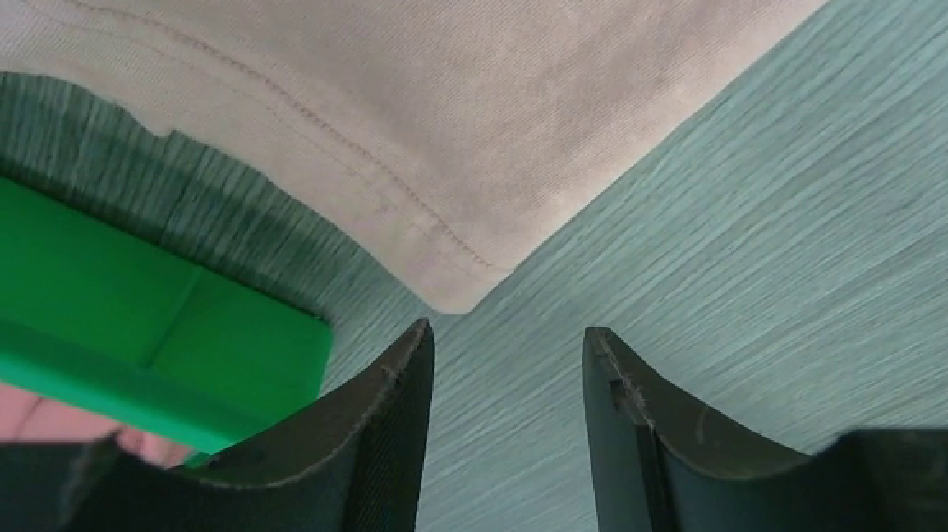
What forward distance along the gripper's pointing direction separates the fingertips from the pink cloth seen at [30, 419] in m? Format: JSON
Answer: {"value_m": 0.013}
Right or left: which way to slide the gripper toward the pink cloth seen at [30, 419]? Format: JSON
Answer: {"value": "left"}
